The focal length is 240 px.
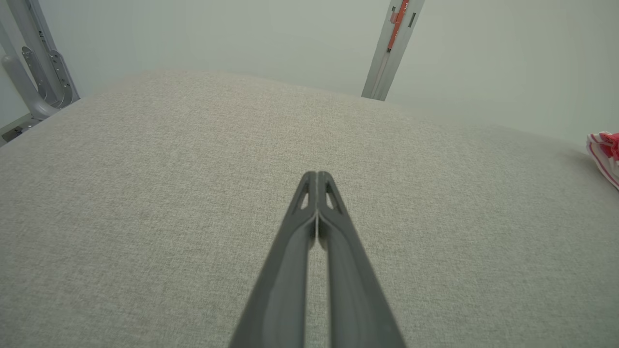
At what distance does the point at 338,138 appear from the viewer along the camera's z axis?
0.986ft

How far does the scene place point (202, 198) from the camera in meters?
0.202

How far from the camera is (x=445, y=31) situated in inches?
24.61

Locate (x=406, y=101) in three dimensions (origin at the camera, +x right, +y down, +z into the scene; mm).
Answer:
(308, -204, 752)

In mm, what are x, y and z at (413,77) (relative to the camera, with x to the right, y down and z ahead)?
(311, -264, 708)

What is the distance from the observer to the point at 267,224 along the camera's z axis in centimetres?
19.4

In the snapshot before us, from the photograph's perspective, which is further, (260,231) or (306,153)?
(306,153)

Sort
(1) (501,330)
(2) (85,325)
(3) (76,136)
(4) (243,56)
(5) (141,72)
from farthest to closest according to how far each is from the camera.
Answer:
(4) (243,56) > (5) (141,72) > (3) (76,136) > (1) (501,330) > (2) (85,325)

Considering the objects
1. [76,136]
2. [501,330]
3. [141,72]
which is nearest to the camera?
[501,330]

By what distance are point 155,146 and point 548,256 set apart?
0.407m

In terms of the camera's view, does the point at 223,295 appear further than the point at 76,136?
No

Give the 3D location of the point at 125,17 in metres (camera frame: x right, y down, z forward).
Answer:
(-0.526, -0.418, 0.637)

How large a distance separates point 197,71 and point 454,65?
0.685 m

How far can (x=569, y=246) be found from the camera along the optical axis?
230 millimetres

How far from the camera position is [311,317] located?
15.3 cm

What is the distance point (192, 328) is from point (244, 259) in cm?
5.0

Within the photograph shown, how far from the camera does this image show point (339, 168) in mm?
257

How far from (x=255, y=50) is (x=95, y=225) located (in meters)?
0.644

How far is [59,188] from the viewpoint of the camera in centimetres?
18.8

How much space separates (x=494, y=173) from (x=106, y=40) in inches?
39.79

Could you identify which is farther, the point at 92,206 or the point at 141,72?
the point at 141,72

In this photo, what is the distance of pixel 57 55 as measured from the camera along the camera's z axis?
695 millimetres

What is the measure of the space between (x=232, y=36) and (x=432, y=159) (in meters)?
0.638
